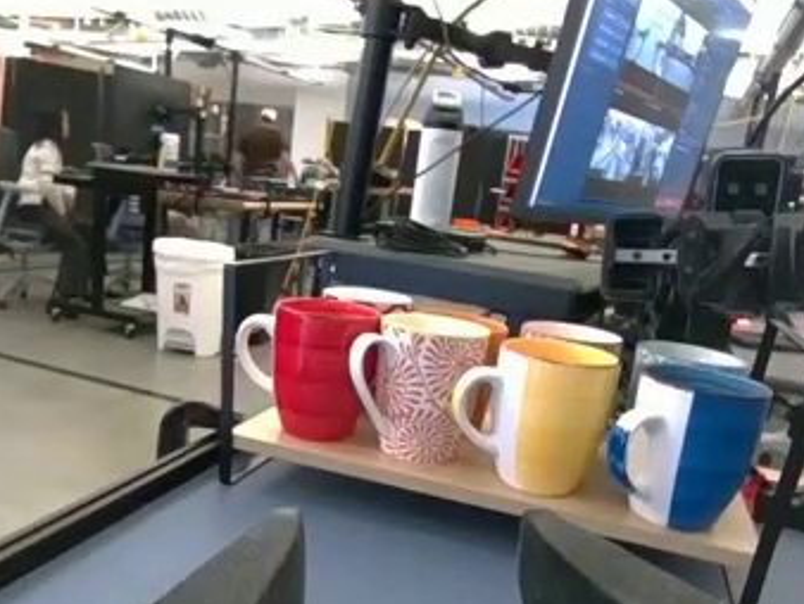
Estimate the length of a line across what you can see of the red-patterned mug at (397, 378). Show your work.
True size ≈ 7.9 cm
Edges: (351, 364), (451, 395)
Size in pixels = √((451 - 351)² + (395 - 364)²) = 105 px
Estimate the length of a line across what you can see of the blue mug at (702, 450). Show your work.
True size ≈ 9.8 cm
Edges: (615, 423), (751, 466)
Size in pixels = √((751 - 615)² + (466 - 423)²) = 143 px
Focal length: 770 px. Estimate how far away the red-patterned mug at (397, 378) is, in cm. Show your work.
Depth = focal length × true size / size in pixels = 770 × 7.9 / 105 = 57.9 cm
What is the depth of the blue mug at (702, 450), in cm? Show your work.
Depth = focal length × true size / size in pixels = 770 × 9.8 / 143 = 52.8 cm
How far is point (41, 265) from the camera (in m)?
6.049
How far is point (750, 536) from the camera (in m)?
0.535
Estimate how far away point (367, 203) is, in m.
1.358
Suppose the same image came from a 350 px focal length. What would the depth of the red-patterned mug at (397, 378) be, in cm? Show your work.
Depth = focal length × true size / size in pixels = 350 × 7.9 / 105 = 26.3 cm
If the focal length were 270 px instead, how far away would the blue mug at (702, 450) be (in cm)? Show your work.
Depth = focal length × true size / size in pixels = 270 × 9.8 / 143 = 18.5 cm
